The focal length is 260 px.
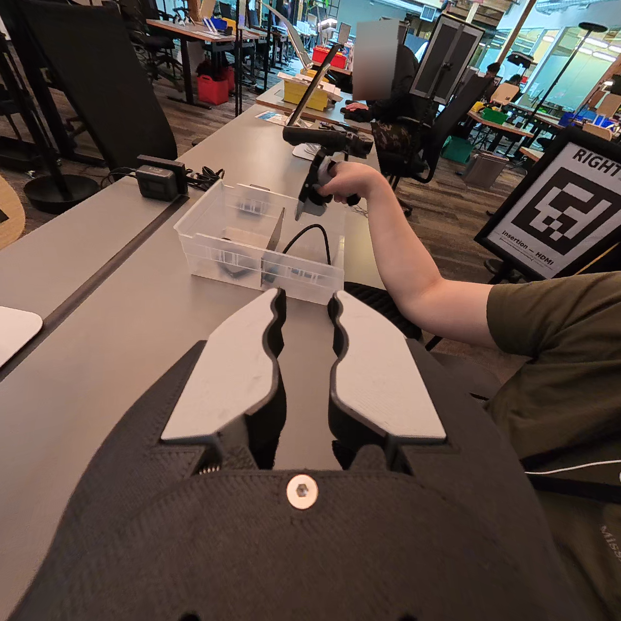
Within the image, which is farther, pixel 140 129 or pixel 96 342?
pixel 140 129

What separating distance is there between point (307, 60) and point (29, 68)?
175.6cm

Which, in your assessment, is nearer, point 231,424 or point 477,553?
point 477,553

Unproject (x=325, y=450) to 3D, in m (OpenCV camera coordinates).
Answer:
(0.019, 0.178, 0.332)

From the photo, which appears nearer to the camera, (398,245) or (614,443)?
(614,443)

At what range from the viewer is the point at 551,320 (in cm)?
34.0

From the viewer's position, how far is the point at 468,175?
368.3cm

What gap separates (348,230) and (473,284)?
39.2 cm

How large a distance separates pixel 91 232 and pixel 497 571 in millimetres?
685

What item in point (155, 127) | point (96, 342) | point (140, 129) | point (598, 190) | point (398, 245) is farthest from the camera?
point (155, 127)

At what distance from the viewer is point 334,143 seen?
486 millimetres

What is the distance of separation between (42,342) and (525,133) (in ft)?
16.456

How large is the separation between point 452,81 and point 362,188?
1.601m

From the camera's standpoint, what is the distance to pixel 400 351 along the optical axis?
0.088m

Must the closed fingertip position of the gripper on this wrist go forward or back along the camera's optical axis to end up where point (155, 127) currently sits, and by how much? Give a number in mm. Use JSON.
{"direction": "forward", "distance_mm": 837}

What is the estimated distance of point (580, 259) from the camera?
2.115 ft

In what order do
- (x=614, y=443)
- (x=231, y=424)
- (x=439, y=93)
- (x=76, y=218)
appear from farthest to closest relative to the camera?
(x=439, y=93), (x=76, y=218), (x=614, y=443), (x=231, y=424)

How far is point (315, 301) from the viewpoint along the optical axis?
0.497m

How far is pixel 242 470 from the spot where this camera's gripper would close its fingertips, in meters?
0.099

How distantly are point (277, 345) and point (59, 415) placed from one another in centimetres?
35.2

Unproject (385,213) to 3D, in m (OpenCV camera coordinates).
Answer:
(0.135, -0.175, 0.470)

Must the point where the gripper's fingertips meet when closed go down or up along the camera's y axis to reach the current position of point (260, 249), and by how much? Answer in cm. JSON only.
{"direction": "up", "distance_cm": 8.9}

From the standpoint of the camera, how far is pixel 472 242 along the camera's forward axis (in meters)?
2.483

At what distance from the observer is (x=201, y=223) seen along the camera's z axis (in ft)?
1.635

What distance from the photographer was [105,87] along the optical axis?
2.516ft

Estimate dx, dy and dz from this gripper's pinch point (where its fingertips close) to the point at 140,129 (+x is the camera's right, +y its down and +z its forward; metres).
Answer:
(-0.587, -0.618, 0.759)

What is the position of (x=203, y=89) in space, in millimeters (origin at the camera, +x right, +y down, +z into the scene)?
(-1512, -3112, 3673)
